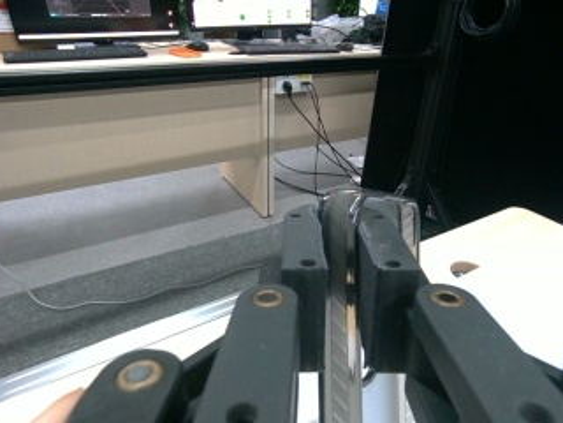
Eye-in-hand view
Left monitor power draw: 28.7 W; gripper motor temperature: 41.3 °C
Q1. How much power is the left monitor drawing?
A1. The left monitor is drawing 28.7 W.

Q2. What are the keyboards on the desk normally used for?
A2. Typing on a computer

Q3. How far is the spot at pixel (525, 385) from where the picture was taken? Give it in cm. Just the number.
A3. 5

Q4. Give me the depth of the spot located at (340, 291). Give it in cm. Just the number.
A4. 10

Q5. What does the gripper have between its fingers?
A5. A clear, shiny object with a ridged strip

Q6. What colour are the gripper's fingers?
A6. The gripper's fingers are black.

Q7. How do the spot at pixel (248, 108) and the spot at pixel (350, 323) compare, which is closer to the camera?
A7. spot at pixel (350, 323)

